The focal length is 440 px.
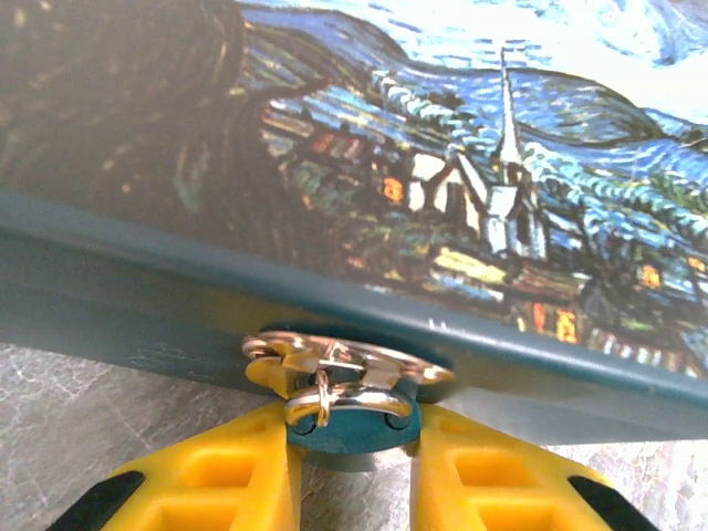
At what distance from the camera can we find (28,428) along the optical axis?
0.298 ft

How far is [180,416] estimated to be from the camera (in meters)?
0.101

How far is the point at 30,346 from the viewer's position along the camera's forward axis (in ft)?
0.313

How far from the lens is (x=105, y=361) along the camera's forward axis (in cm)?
9.8

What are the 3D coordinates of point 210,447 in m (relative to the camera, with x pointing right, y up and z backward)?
(-0.023, -0.030, -0.072)

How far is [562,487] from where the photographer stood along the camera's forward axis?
60 mm

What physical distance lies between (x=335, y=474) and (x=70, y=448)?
59 millimetres

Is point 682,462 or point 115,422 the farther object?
point 682,462

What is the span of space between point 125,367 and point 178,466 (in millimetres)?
44

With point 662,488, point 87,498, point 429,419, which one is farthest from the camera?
point 662,488

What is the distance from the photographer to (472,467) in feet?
0.234

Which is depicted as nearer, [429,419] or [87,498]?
[87,498]

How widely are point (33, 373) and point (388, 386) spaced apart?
0.261 feet

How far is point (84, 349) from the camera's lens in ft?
0.299

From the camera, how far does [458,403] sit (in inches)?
3.40

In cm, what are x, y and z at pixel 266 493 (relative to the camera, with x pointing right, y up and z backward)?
(-1.1, -3.1, -6.0)

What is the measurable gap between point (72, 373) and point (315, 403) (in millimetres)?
63

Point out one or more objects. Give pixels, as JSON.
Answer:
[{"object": "painted box", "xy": [332, 166]}]
